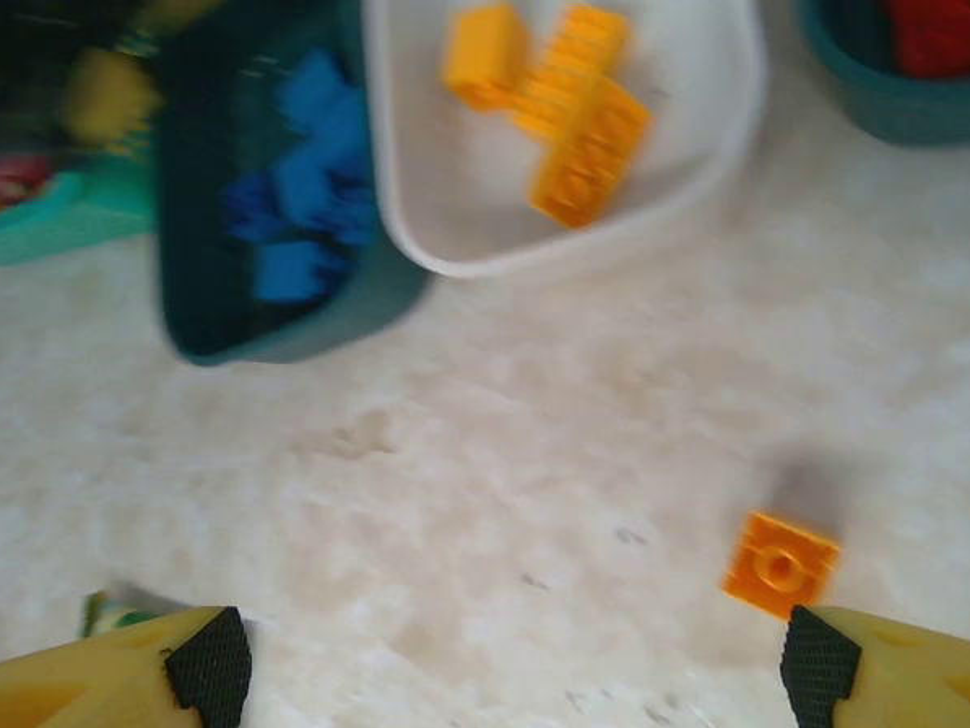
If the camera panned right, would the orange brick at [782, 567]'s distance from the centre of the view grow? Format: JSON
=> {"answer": "no"}
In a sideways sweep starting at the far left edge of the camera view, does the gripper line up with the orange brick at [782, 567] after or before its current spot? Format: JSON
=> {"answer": "after"}
